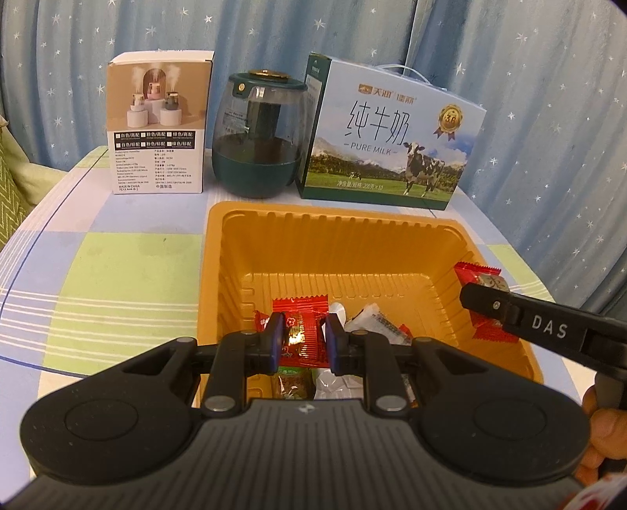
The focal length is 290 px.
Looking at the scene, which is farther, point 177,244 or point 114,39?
point 114,39

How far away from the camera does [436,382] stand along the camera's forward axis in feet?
0.221

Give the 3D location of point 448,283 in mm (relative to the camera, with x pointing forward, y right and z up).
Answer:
(302, 161, -40)

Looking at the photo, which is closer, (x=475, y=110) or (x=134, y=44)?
(x=475, y=110)

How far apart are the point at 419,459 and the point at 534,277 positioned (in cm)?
51.8

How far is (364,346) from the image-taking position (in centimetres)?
9.2

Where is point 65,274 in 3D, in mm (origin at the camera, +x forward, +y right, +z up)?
(229, -251, -28)

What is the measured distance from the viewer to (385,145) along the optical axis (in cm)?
39.1

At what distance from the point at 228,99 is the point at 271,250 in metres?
0.196

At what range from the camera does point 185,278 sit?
270 mm

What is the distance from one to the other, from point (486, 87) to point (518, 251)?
55.3 centimetres

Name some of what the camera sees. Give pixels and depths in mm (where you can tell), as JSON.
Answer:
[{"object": "orange tray", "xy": [392, 225], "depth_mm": 285}, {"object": "dark green glass jar", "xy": [260, 135]}, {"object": "humidifier box", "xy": [158, 125], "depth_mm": 306}, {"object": "small red snack packet", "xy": [299, 334], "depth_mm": 149}, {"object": "pure milk carton", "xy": [392, 137], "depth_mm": 384}, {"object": "checked tablecloth", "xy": [117, 274], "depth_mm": 250}]

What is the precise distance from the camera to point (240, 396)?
63 mm

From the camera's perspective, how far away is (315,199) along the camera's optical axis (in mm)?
425

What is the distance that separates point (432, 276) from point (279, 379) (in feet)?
0.718

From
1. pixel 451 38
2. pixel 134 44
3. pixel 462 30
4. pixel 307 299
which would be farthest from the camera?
pixel 134 44

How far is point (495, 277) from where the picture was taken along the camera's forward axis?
0.193 metres

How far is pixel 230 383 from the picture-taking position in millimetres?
68
